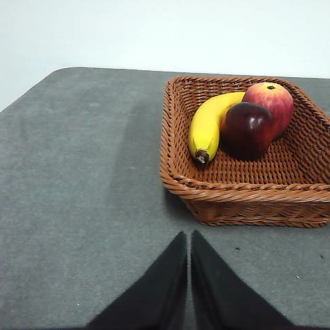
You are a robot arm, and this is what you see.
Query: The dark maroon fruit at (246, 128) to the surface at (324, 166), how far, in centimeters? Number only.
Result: 9.2
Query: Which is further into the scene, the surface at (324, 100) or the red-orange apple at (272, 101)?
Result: surface at (324, 100)
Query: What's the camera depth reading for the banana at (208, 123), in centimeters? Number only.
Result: 36.9
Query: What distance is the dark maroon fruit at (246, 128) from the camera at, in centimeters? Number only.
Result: 34.8
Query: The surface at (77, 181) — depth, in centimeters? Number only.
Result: 35.9
